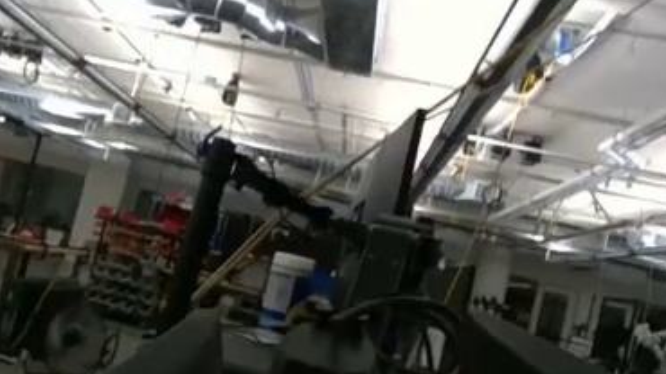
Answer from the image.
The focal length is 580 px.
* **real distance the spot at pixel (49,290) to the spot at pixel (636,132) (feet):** 13.1
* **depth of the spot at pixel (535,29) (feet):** 7.3
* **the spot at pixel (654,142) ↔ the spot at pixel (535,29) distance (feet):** 7.7
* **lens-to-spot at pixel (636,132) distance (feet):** 12.9
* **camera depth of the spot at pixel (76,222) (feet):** 15.8
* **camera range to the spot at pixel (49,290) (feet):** 12.1
